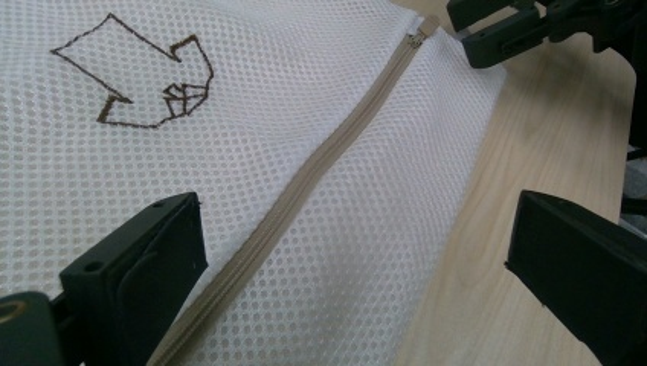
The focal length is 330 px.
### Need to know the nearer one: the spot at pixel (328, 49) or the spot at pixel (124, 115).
spot at pixel (124, 115)

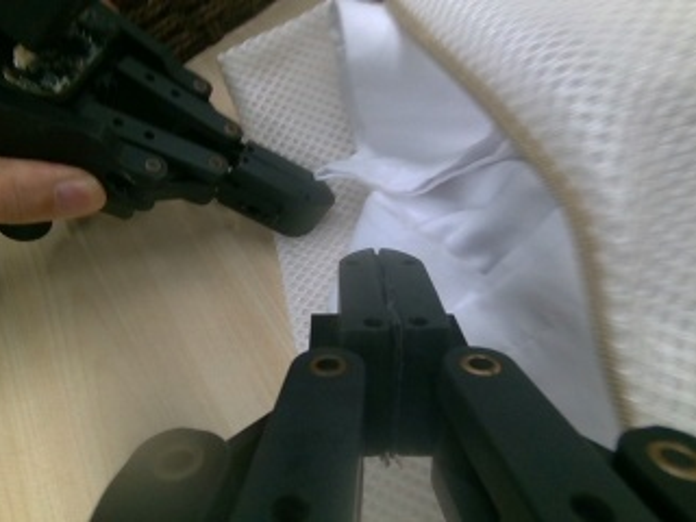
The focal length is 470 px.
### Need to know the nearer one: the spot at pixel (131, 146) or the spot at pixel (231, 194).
spot at pixel (131, 146)

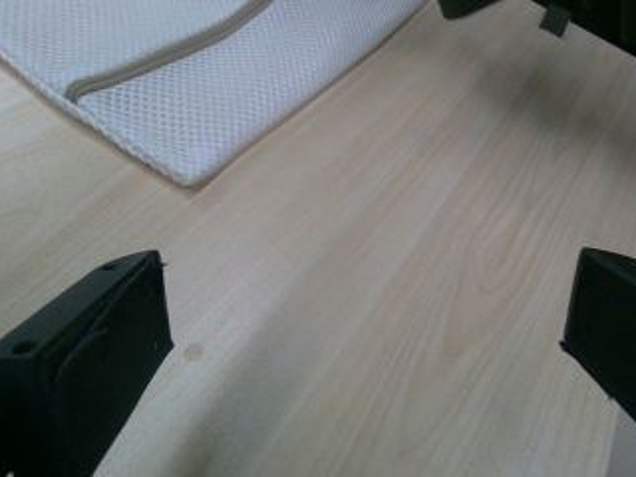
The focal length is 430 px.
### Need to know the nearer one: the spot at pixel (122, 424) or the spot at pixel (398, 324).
spot at pixel (122, 424)

